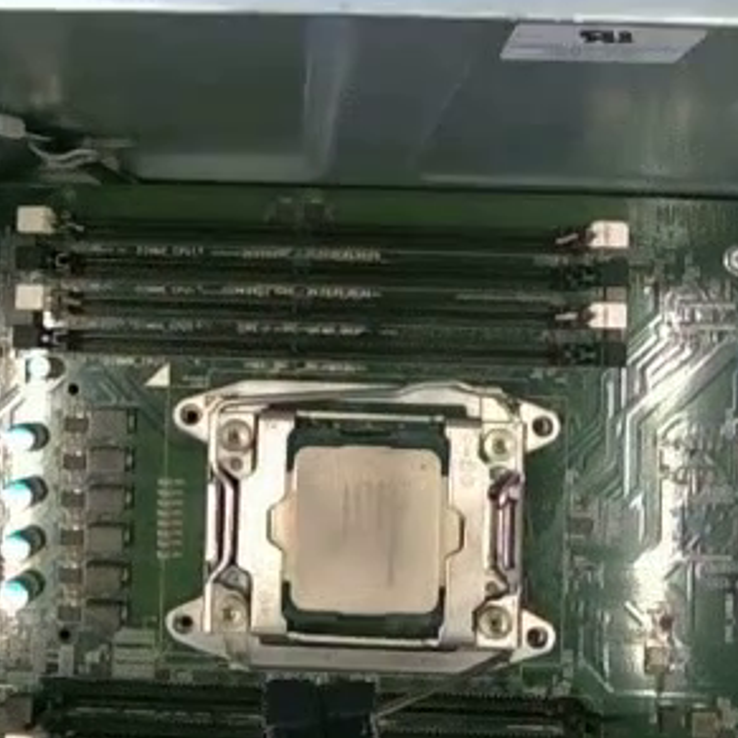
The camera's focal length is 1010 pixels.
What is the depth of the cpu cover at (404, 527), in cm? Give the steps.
Actual span ≈ 8.2 cm
Endpoints: (205, 525), (519, 529)
Apparent span = √((519 − 205)² + (529 − 525)²) = 314 px
Depth = focal length × actual span ÷ apparent span = 1010 × 8.2 ÷ 314 = 26.4 cm
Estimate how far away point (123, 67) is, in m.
0.19
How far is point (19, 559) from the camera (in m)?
0.26
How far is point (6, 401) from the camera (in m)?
0.27
